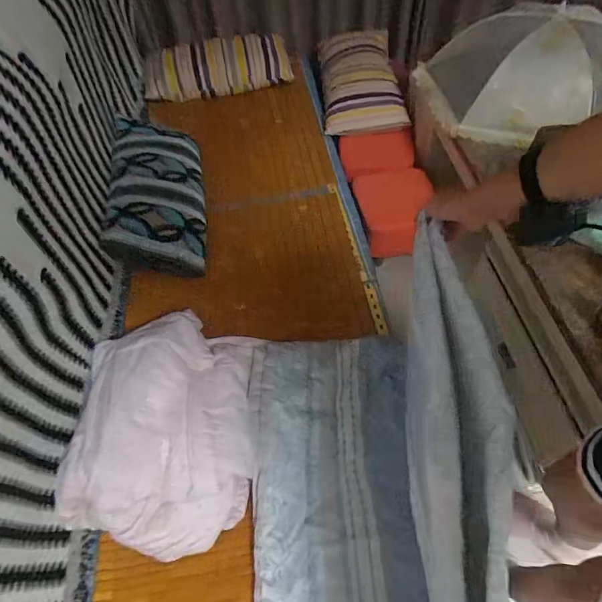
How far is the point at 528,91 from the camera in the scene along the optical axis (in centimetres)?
119.0

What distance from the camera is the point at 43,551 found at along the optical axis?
2.378ft

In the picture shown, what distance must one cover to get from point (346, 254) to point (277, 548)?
0.816m

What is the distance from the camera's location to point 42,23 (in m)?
1.001

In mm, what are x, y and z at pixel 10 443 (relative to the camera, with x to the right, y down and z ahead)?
(-480, 236, 676)

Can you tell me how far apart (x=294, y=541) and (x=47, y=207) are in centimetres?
82.9

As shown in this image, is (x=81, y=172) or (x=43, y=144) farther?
(x=81, y=172)

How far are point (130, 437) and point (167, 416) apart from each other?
8.0 cm

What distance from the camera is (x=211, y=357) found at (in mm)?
954

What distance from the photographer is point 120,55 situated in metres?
1.488

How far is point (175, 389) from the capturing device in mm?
873

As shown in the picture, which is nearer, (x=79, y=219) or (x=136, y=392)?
(x=136, y=392)

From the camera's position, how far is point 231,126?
1600mm

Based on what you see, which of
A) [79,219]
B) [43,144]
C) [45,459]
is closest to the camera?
[45,459]

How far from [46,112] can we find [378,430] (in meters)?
1.026

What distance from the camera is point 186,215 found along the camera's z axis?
119.5 centimetres

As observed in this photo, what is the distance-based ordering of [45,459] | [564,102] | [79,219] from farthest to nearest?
[564,102]
[79,219]
[45,459]

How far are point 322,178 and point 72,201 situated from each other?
103.9 cm

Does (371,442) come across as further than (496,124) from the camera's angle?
No

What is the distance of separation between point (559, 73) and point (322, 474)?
1.264 meters

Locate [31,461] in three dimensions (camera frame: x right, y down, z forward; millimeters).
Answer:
(-480, 286, 728)

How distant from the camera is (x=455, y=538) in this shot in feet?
1.542

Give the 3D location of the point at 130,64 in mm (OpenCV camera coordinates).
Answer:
(-642, -892, 1545)
